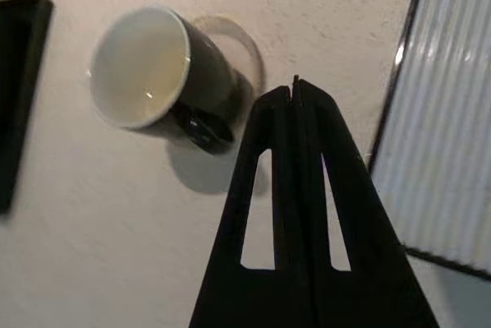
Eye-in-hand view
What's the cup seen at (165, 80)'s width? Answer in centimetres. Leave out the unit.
7.9
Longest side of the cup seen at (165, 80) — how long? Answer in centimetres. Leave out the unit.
11.3
